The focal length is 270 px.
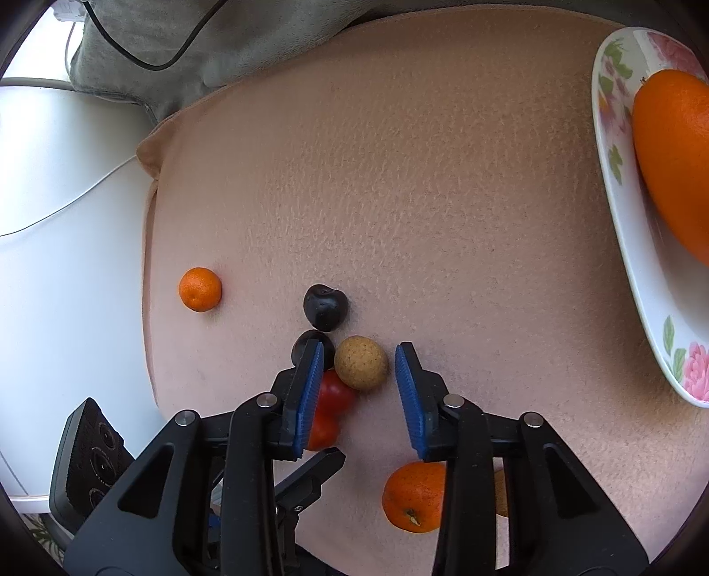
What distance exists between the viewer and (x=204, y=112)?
0.729 ft

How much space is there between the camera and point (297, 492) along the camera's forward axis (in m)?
0.102

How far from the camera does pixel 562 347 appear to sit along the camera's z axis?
3.49 inches

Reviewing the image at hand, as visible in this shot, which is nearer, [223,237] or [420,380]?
[420,380]

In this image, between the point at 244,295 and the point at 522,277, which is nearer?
the point at 522,277

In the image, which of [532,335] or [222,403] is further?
[222,403]

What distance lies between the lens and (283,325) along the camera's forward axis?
166 millimetres

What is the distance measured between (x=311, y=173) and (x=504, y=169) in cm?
10.7

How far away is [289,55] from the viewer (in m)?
0.151

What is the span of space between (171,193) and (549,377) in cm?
37.9

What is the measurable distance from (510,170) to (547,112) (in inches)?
1.53

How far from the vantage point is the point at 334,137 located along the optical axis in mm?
144

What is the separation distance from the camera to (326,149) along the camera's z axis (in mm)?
147

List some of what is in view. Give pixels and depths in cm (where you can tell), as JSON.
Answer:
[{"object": "large orange", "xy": [674, 155]}, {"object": "tan round fruit", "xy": [361, 362], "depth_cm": 11.8}, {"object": "flowered plate", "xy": [621, 213]}]

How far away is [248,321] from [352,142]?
138mm

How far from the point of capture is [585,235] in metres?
0.083

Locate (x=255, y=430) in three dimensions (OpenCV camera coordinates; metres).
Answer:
(-0.028, 0.042, 0.063)

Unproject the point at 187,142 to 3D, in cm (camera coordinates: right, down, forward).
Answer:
(-19.6, -15.9, 24.4)
